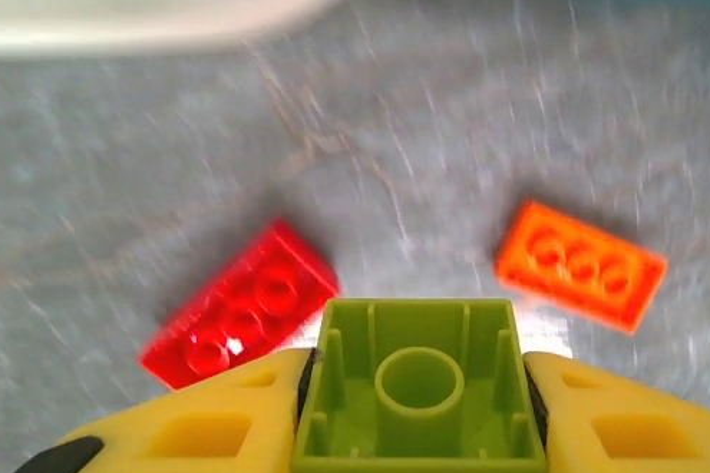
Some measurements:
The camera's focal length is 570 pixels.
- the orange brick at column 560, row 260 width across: 3 cm.
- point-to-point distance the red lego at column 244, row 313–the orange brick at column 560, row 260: 12 cm.
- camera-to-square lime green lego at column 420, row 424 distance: 8 cm.
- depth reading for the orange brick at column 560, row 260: 22 cm.
